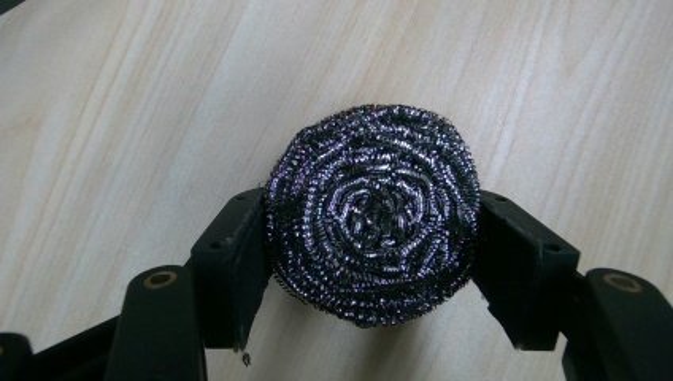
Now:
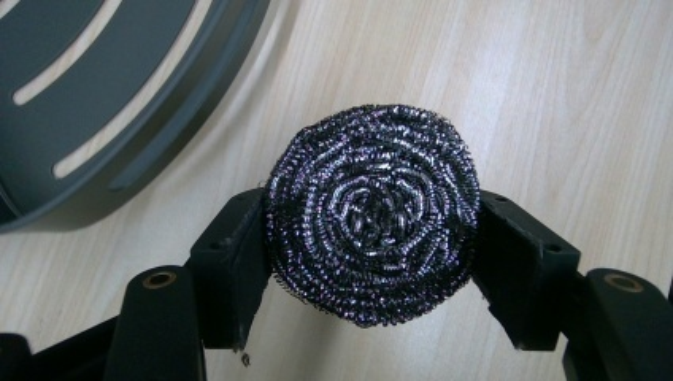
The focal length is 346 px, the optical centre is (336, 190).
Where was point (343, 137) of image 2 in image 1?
moved
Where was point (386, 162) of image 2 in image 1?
moved
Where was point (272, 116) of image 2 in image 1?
out of view
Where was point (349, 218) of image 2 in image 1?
moved
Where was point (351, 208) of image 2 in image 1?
moved
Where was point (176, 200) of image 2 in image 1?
[67, 22]
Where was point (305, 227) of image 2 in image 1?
moved
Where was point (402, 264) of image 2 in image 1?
moved
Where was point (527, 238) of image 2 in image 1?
on the gripper
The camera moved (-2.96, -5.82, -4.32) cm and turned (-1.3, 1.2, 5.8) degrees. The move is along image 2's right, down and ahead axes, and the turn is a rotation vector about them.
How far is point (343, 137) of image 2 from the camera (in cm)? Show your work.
In image 1: it moved, so can't triangulate
Estimated depth ≈ 7.1 cm
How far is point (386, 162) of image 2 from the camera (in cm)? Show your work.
In image 1: it moved, so can't triangulate
Estimated depth ≈ 7.0 cm
